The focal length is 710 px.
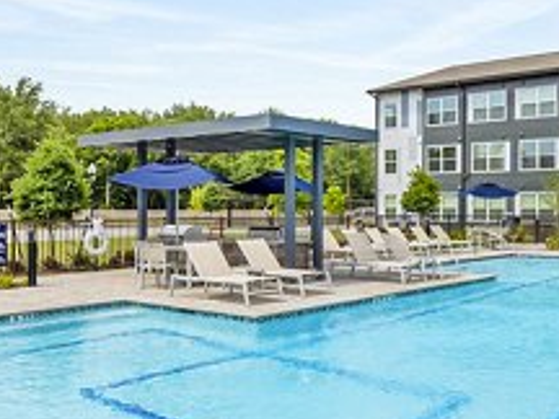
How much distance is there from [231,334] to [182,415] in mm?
3650

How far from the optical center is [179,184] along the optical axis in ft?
51.6

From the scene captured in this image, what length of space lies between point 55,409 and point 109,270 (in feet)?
37.4

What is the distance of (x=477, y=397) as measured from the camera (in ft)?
23.3

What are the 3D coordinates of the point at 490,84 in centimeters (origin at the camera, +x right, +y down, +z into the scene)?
(1055, -626, 3396)

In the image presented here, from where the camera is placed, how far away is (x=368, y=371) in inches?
328

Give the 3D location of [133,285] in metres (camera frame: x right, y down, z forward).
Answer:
(-2.76, 1.54, 15.27)

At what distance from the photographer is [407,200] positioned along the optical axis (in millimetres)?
32457

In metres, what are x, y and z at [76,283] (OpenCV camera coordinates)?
(-3.96, 1.52, 15.84)

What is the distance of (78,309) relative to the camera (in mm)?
12681

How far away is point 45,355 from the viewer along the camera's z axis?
32.2ft

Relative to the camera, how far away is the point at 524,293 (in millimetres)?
14336

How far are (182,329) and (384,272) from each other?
6758mm

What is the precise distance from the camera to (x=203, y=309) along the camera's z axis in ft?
38.9

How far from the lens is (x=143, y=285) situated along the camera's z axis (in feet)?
49.6
